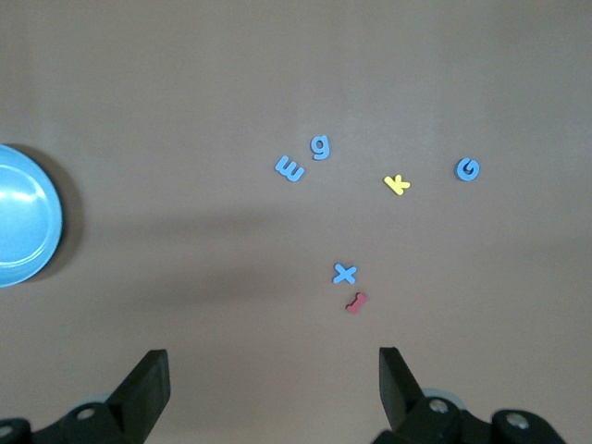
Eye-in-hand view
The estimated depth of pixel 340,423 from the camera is 553 mm.
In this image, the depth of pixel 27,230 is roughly 498 mm.
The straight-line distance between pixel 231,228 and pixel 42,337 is 326 mm.
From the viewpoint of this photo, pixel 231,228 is 513 mm away.
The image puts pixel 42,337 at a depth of 523 mm.
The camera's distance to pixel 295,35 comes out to 485 mm.
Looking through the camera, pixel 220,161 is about 502 mm away.
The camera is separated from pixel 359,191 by 512 mm.
